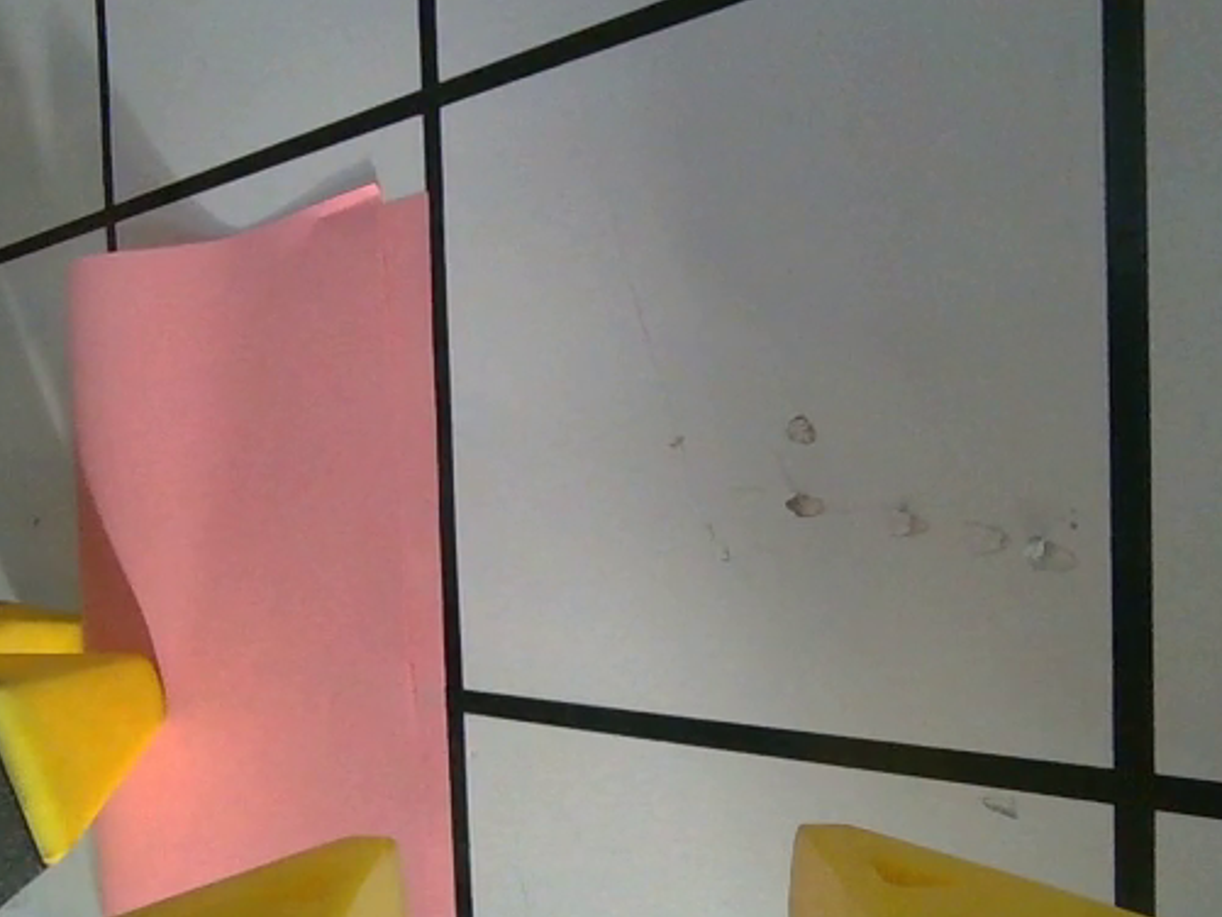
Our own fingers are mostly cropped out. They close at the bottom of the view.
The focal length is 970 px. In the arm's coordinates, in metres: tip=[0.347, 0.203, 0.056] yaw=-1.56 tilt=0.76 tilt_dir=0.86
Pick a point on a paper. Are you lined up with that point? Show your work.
Paper: pixel (257, 493)
Spot straight below the gripper: (782, 784)
Error right in the image: about -0.109 m
Error up in the image: about 0.044 m
Image right, in the arm's axes = (cos(yaw), sin(yaw)) = (cos(-1.56), sin(-1.56)) = (0.011, -1.000)
Image up, in the arm's axes = (-sin(yaw), cos(yaw)) = (1.000, 0.011)
Move = error right * image right + error up * image up = -0.109 * (0.011, -1.000) + 0.044 * (1.000, 0.011) = (0.043, 0.109) m
New position = tip + move = (0.347, 0.203) + (0.043, 0.109) = (0.390, 0.312) m
Distance to move = sqrt(0.043^2 + 0.109^2) = 0.117 m
Lined up (within 0.02 m)? 0.117 >= 0.02, so no
